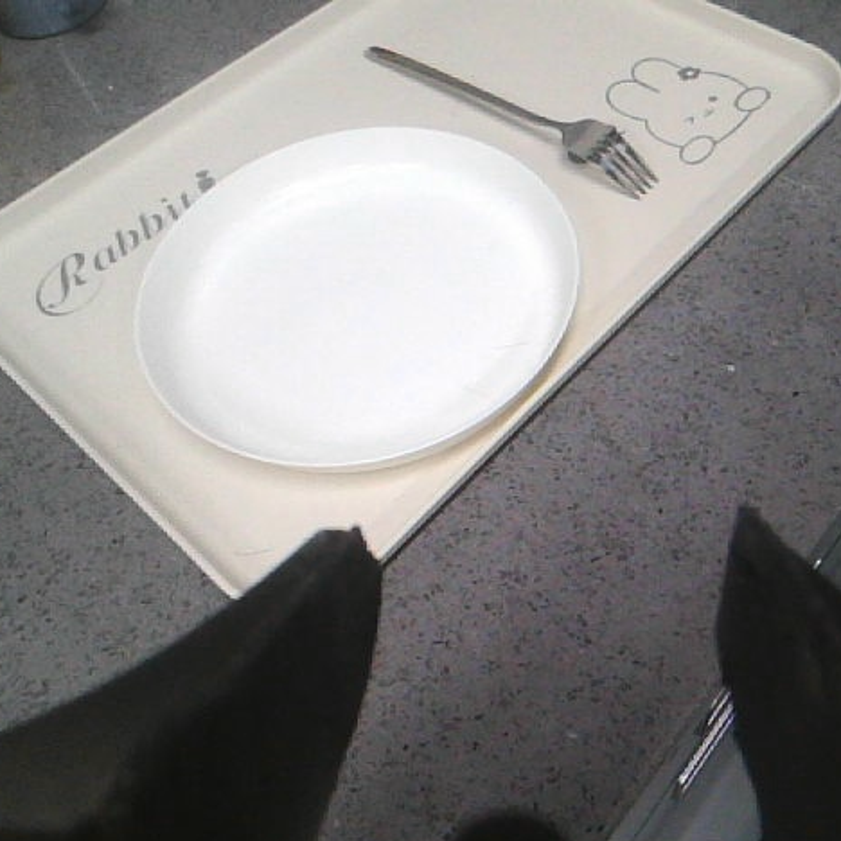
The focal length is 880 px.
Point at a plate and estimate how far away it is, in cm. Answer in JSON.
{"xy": [365, 292], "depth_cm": 38.6}
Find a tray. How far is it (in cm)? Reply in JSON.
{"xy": [710, 90], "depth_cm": 44.8}
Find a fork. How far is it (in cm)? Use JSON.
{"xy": [593, 142], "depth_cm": 42.1}
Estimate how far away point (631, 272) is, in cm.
38.7
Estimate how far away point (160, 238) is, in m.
0.415
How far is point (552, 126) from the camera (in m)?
0.439
